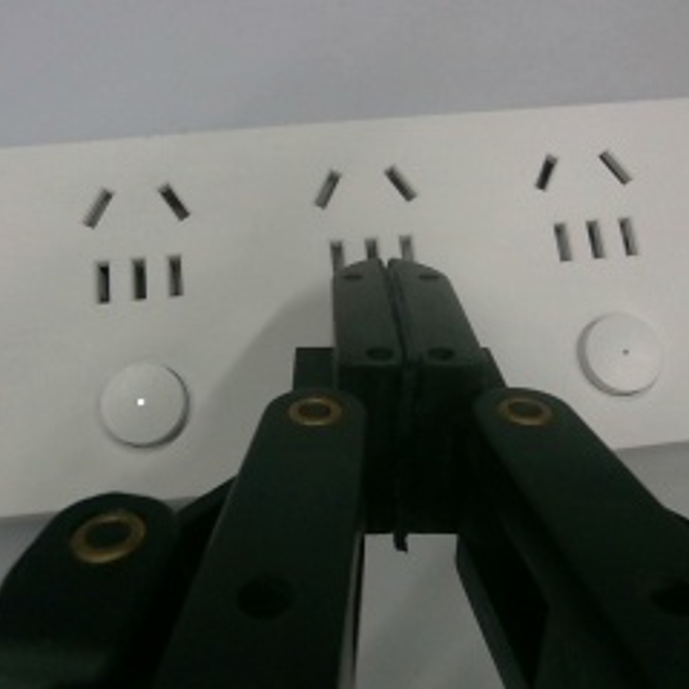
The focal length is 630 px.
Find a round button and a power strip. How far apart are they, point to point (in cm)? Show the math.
Round button: pixel (144, 397), depth ≈ 10.5 cm
Power strip: pixel (27, 314), depth ≈ 10.9 cm
Gap in the image plane ≈ 2.6 cm
Depth gap = 10.9 − 10.5 = 0.4 cm
Total distance = √(gap in the image plane² + depth gap²) = √(2.6² + 0.4²) = 2.6 cm
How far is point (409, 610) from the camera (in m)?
0.13
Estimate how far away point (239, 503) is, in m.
0.06
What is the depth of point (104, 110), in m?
0.15
